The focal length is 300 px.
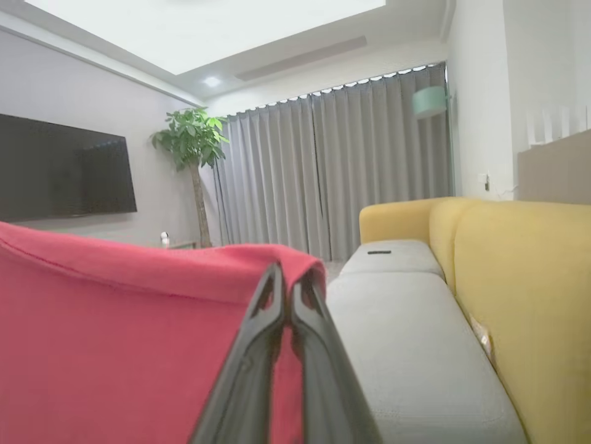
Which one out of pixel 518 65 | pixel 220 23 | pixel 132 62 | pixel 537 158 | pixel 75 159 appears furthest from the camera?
pixel 132 62

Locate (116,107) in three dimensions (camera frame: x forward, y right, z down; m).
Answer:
(2.901, -1.717, -1.093)

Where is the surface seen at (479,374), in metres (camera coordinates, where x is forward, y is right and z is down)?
(0.640, 0.401, 0.331)

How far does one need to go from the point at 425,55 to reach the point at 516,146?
241.2cm

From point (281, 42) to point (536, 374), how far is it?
3.50 metres

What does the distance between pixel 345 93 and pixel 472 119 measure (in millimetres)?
1772

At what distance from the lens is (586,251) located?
0.45m

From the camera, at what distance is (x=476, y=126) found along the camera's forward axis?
2241mm

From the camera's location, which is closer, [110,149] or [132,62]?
[110,149]

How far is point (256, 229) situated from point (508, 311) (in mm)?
3723

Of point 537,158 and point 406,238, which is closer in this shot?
point 537,158

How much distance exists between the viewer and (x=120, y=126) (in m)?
2.93

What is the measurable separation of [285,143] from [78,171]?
2.39 m

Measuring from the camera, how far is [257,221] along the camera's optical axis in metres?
4.24

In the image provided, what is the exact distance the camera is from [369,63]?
3.65 m

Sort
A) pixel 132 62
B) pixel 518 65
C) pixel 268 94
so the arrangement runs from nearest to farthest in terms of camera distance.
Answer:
1. pixel 518 65
2. pixel 132 62
3. pixel 268 94

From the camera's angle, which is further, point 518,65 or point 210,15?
point 210,15

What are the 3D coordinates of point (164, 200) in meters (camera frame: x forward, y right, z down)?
(3.376, -1.475, -0.238)

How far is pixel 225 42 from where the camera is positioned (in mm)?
2955

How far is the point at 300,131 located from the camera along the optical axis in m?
3.97

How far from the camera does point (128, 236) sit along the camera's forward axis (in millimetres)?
2797

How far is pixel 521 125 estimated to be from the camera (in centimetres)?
152.6

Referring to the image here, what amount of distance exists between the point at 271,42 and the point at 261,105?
95.9 centimetres
